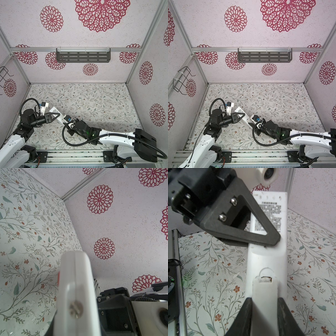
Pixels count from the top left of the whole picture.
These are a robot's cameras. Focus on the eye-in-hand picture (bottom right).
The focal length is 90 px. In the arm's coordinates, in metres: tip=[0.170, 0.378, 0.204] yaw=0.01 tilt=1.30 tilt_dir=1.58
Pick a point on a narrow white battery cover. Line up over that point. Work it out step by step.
Narrow white battery cover: at (265, 288)
Where the gripper would land: (263, 303)
Offset right in the image ≈ 0.001 m
Offset up in the image ≈ 0.005 m
Image right, in the arm's axes = (cos(yaw), sin(yaw)) = (cos(0.01), sin(0.01)) = (1.000, 0.010)
Image up, in the arm's axes = (-sin(yaw), cos(yaw)) = (-0.010, 1.000)
Move = offset right × image right + offset up × image up = 0.001 × (1.000, 0.010) + 0.005 × (-0.010, 1.000) = (0.001, 0.005) m
Goal = tip + move = (0.170, 0.378) + (0.001, 0.005) = (0.171, 0.383) m
Length of the move = √(0.001² + 0.005²) = 0.005 m
Lined up already (within 0.02 m)? 0.005 < 0.02, so yes
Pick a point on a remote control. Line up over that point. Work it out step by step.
Remote control: at (268, 258)
Where the gripper would land: (263, 303)
Offset right in the image ≈ 0.004 m
Offset up in the image ≈ 0.039 m
Image right, in the arm's axes = (cos(yaw), sin(yaw)) = (cos(0.01), sin(0.01)) = (1.000, 0.010)
Image up, in the arm's axes = (-sin(yaw), cos(yaw)) = (-0.010, 1.000)
Move = offset right × image right + offset up × image up = 0.004 × (1.000, 0.010) + 0.039 × (-0.010, 1.000) = (0.004, 0.039) m
Goal = tip + move = (0.170, 0.378) + (0.004, 0.039) = (0.174, 0.417) m
Length of the move = √(0.004² + 0.039²) = 0.039 m
Lined up already (within 0.02 m)? 0.039 ≥ 0.02, so no
